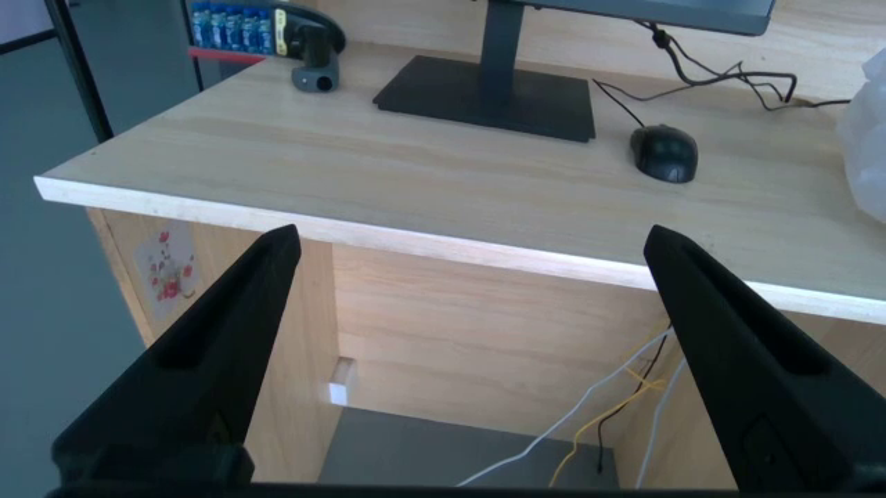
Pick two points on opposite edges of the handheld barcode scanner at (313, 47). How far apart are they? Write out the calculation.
Physical size: about 8.0 cm
Edge pixels: (276, 47), (344, 47)
Size in pixels = 344 - 276 = 68 px
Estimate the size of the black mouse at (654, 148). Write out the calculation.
Physical size: about 5.9 cm
Edge pixels: (630, 141), (697, 163)
Size in pixels = sqrt((697 - 630)^2 + (163 - 141)^2) = 71 px
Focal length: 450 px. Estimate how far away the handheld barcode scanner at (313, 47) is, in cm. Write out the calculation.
Depth = focal length * physical size / size in pixels = 450 * 8.0 / 68 = 52.9 cm
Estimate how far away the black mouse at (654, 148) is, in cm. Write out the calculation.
Depth = focal length * physical size / size in pixels = 450 * 5.9 / 71 = 37.4 cm
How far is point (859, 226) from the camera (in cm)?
33.9
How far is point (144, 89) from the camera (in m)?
2.29
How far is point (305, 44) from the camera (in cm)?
48.8
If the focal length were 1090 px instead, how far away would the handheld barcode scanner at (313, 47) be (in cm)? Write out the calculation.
Depth = focal length * physical size / size in pixels = 1090 * 8.0 / 68 = 128.2 cm
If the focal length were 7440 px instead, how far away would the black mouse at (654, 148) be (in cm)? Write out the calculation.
Depth = focal length * physical size / size in pixels = 7440 * 5.9 / 71 = 618.3 cm
